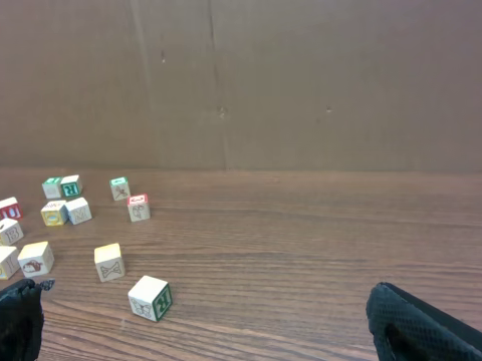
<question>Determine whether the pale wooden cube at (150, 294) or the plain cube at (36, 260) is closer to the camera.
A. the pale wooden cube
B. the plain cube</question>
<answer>A</answer>
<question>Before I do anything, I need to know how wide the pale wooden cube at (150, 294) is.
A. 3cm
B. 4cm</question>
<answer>B</answer>
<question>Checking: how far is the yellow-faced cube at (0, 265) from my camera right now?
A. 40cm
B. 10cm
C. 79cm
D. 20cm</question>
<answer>A</answer>
